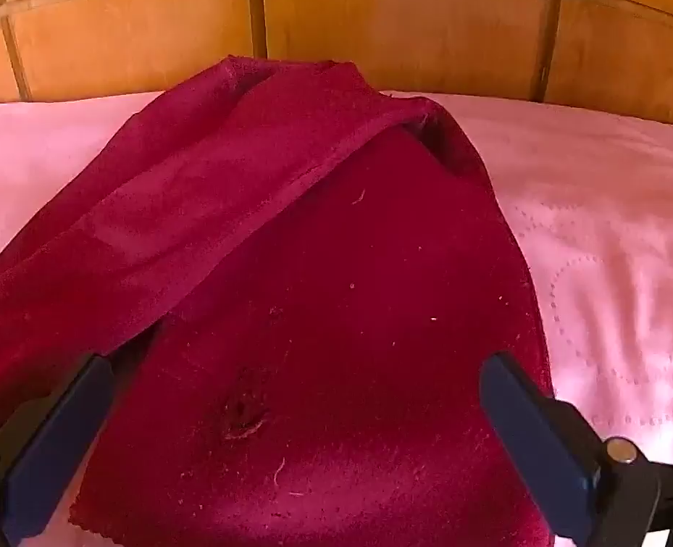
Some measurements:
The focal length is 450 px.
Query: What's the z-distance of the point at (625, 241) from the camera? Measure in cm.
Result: 30.5
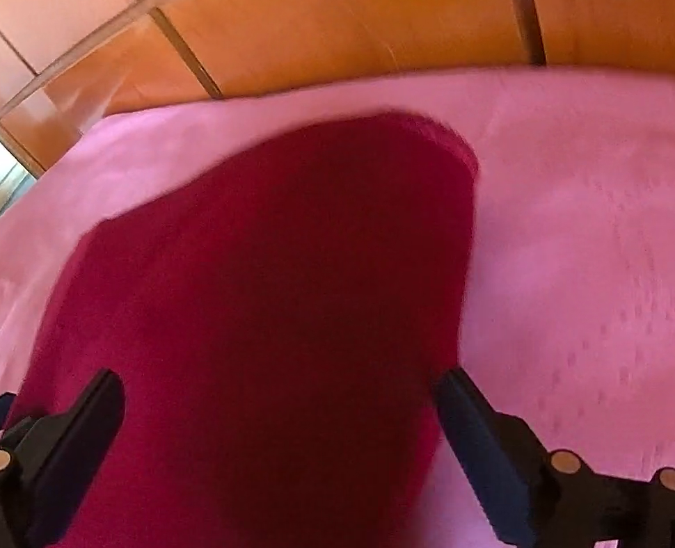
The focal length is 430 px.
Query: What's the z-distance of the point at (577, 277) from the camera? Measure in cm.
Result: 16.7
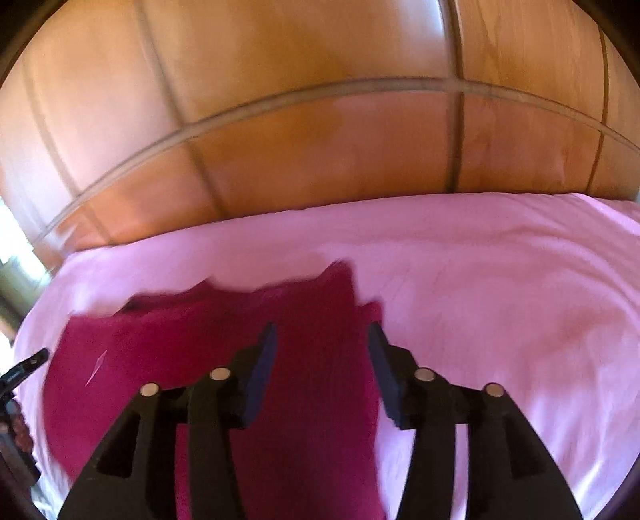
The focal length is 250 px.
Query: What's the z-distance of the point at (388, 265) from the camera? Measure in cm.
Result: 22.3
